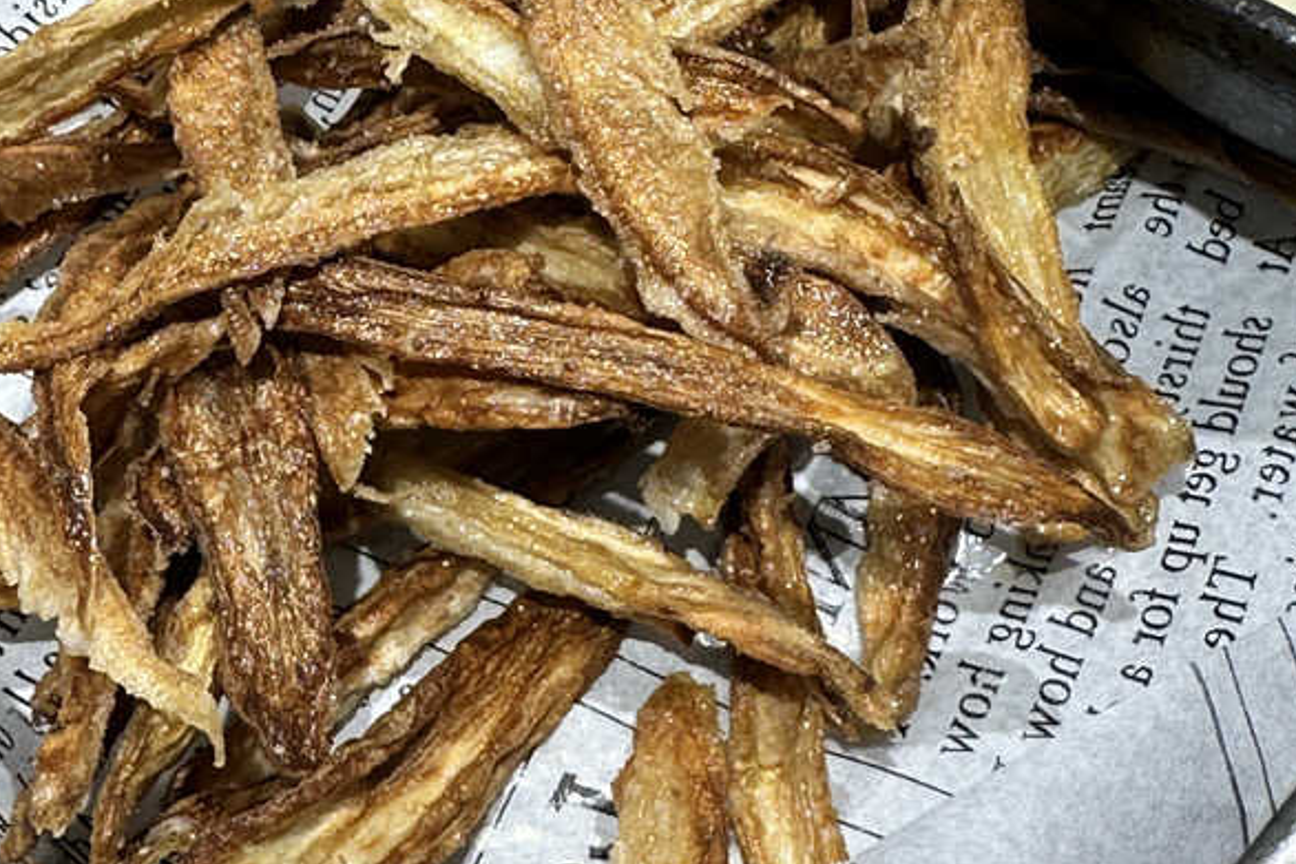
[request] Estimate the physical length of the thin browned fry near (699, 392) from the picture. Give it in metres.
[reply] 0.080 m
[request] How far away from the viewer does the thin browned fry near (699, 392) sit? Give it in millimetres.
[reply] 291 mm
